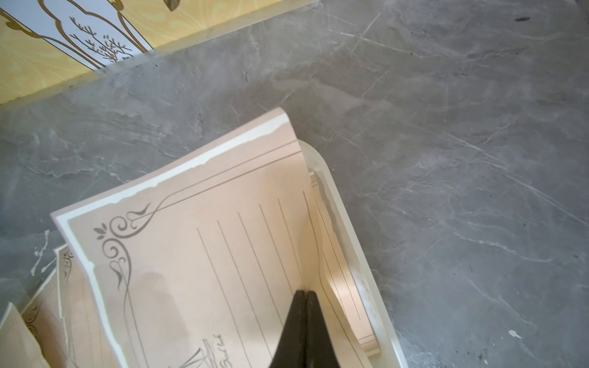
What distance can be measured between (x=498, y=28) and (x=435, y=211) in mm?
232

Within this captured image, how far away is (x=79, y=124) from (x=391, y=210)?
0.49m

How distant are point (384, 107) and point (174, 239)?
0.26m

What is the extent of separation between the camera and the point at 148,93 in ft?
1.07

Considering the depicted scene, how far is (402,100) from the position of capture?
258mm

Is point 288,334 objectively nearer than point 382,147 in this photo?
Yes

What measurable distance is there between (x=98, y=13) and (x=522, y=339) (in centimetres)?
62.5

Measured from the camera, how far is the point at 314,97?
27.8cm

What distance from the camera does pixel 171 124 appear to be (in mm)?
307

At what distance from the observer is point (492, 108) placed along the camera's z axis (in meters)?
0.24

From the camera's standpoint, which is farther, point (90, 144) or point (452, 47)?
point (90, 144)

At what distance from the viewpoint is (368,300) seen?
21.9 cm

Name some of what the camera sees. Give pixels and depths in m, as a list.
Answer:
- box [360, 254]: 0.232 m

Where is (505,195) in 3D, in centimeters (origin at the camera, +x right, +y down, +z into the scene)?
(21.8, 1.0, 22.1)

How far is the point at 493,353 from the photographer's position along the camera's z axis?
0.651 feet

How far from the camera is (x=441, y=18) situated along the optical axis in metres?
0.27

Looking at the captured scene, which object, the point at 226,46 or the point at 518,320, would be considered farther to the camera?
the point at 226,46

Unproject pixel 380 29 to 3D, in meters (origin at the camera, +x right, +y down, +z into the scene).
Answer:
(0.109, -0.199, 0.283)
